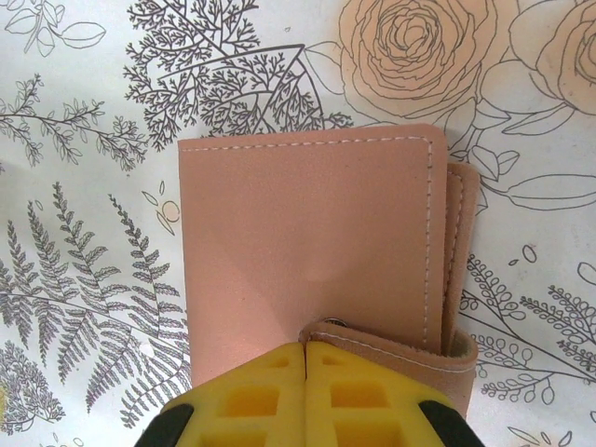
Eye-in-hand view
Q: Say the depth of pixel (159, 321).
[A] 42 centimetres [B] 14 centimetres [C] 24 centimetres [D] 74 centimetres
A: B
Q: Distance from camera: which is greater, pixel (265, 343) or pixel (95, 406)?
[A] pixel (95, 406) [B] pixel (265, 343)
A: A
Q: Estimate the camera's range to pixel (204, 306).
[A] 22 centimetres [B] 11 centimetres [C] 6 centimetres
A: B
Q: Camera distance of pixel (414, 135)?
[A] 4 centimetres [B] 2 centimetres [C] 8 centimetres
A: C
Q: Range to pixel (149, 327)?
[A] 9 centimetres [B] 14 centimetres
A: B
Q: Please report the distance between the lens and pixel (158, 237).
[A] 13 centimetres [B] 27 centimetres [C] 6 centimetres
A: A
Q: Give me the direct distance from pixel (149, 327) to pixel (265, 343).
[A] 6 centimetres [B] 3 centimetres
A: A
